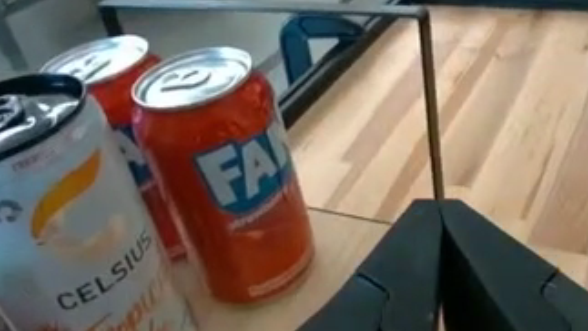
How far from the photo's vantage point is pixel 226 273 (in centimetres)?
30.3

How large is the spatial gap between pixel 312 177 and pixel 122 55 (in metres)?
0.21

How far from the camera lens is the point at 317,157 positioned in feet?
1.64

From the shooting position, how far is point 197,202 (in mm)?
276

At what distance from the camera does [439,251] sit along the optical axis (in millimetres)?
82

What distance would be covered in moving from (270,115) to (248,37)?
2789 mm

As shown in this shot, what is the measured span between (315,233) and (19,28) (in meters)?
3.87

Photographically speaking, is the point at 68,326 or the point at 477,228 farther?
the point at 68,326

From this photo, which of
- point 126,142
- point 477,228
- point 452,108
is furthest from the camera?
point 452,108

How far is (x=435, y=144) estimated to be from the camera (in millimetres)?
294

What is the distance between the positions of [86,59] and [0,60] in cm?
346.8

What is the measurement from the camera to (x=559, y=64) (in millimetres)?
534

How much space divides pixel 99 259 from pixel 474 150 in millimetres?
329

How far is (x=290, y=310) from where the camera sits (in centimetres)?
31.2

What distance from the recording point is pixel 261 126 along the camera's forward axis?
0.880 feet

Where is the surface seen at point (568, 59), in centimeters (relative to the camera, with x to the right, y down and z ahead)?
(26.8, -10.4, 53.9)

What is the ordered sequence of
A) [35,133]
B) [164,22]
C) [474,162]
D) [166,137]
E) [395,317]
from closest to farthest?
[395,317] < [35,133] < [166,137] < [474,162] < [164,22]

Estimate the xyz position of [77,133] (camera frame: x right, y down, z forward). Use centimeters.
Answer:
(-6.5, -1.0, 19.1)

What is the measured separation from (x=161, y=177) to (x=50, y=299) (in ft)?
0.27

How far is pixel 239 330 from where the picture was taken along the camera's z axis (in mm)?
309

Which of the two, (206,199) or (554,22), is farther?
(554,22)

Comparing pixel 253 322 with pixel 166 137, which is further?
pixel 253 322

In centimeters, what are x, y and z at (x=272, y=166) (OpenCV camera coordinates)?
(-0.9, 0.0, 28.0)
